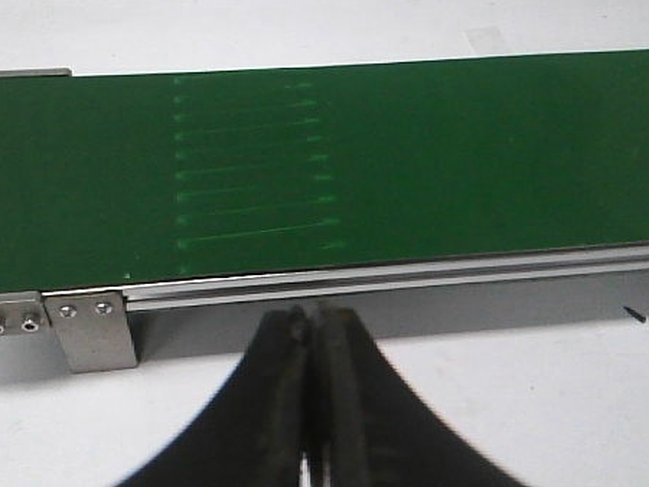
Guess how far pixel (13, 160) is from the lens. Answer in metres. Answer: ~0.364 metres
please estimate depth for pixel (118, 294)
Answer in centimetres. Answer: ~32.5 centimetres
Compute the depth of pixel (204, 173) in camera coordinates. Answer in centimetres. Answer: ~36.8 centimetres
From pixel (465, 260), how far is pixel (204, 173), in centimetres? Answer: ~14.0 centimetres
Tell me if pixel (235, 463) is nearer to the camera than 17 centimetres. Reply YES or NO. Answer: YES
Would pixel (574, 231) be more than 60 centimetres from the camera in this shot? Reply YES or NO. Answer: NO
